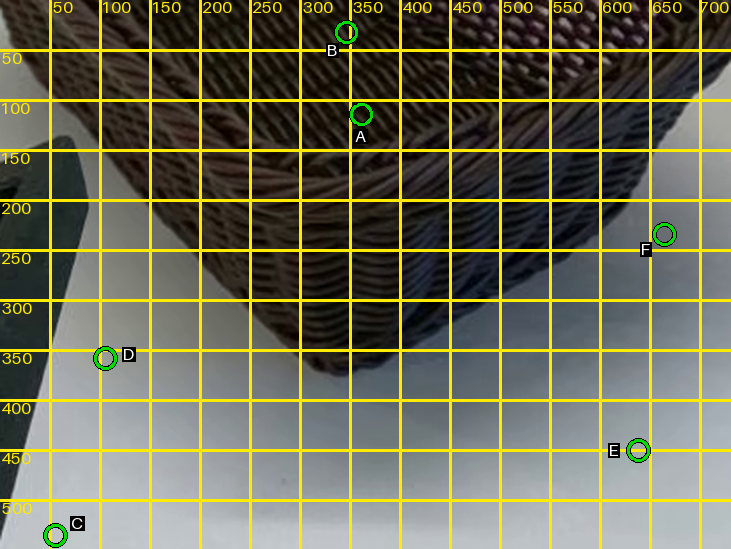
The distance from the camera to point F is 0.387 metres.
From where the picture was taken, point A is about 0.422 metres away.
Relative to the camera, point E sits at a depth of 0.320 metres.
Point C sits 0.306 metres from the camera.
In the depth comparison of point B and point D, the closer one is point D.
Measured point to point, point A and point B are 0.058 metres apart.
